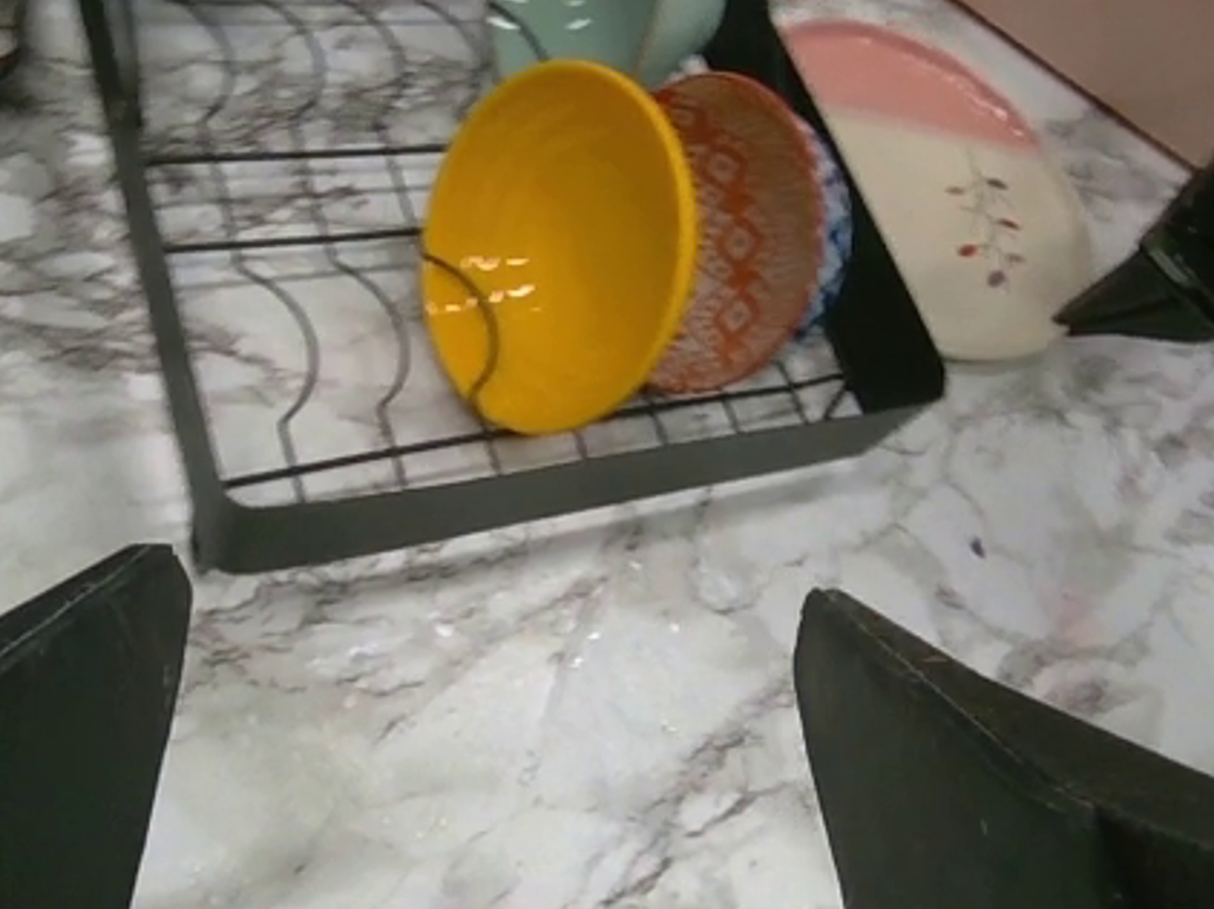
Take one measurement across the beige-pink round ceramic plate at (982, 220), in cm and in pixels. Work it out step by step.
Actual span ≈ 19.6 cm
Opposite edges: (886, 29), (1044, 346)
Span in pixels = sqrt((1044 - 886)^2 + (346 - 29)^2) = 354 px
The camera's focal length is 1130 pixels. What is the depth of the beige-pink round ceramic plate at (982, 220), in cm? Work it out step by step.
Distance from the camera = focal length * actual span / span in pixels = 1130 * 19.6 / 354 = 62.6 cm
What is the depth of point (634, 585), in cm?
42.9
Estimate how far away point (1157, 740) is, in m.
0.49
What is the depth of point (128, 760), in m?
0.13
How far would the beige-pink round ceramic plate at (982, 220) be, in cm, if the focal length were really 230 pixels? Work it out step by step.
Distance from the camera = focal length * actual span / span in pixels = 230 * 19.6 / 354 = 12.7 cm
